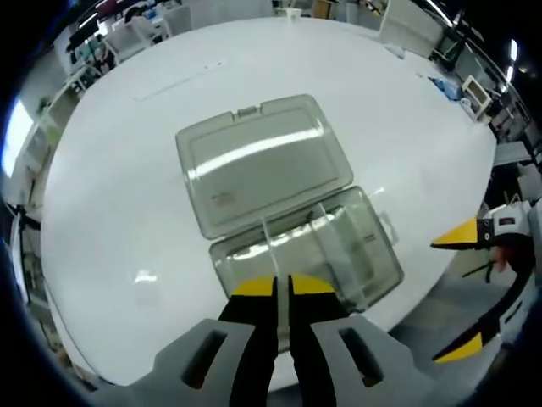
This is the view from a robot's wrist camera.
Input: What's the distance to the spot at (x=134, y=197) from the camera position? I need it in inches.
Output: 8.1 inches.
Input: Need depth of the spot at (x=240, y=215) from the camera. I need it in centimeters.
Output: 16.9 centimeters.
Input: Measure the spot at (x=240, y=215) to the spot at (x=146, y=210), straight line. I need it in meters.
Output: 0.150 meters.
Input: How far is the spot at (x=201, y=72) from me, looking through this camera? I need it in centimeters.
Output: 32.6 centimeters.
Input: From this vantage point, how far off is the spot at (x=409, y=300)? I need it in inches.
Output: 6.8 inches.
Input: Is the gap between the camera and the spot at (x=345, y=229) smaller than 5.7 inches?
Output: No.
